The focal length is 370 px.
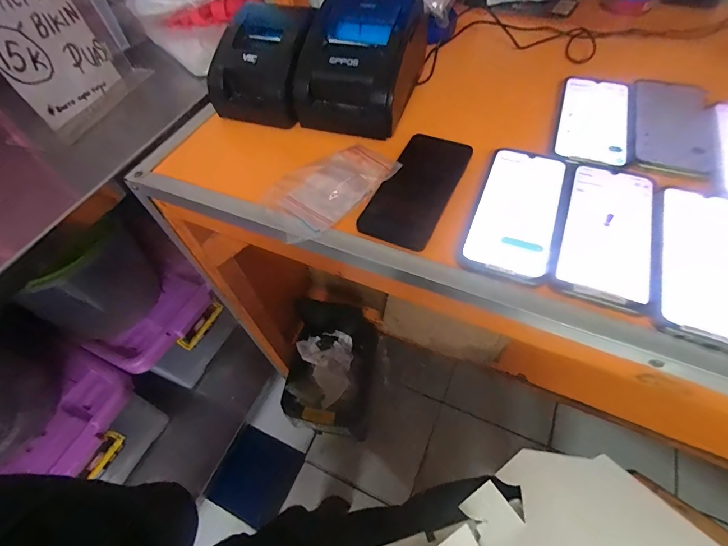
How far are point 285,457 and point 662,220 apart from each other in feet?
3.690

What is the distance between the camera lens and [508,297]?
12.80 inches

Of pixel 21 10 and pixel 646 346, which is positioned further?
pixel 21 10

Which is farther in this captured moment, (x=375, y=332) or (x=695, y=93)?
(x=375, y=332)

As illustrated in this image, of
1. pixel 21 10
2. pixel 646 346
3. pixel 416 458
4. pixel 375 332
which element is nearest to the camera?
pixel 646 346

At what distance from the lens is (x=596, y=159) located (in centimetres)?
40.3

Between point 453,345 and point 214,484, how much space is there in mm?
726

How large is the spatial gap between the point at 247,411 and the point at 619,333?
0.998m

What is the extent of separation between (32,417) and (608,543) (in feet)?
3.167

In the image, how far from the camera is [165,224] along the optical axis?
1.679 feet

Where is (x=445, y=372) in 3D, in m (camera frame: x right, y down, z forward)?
(0.246, 0.302, 1.113)

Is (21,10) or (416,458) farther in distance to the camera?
(416,458)

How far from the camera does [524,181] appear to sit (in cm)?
38.5

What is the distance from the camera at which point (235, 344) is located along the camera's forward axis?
1.131 meters

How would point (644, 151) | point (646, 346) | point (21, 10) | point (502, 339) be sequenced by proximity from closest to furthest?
point (646, 346) → point (644, 151) → point (21, 10) → point (502, 339)

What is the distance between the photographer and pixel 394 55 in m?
0.410

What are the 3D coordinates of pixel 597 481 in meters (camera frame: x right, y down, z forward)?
(0.257, 0.230, 0.403)

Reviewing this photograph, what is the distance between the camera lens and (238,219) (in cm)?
42.1

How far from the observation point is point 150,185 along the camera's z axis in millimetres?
438

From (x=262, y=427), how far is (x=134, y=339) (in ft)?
1.397

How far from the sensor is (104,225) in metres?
0.648

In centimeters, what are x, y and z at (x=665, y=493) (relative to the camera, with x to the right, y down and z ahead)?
(45.2, 33.0, 54.9)

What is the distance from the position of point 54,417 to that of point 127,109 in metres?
0.653
